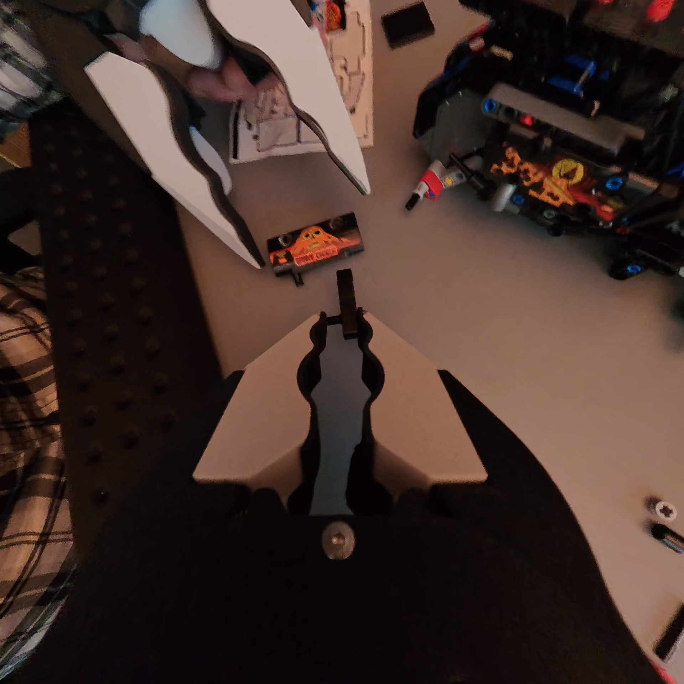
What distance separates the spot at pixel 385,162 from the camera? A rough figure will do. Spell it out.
One hundred ninety-one millimetres.
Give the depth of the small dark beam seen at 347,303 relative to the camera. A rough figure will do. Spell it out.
One hundred fifty-one millimetres.
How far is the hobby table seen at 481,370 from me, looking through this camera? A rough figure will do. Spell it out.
One hundred fifty-three millimetres.
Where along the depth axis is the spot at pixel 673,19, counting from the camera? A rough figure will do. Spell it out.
Eighty-six millimetres.
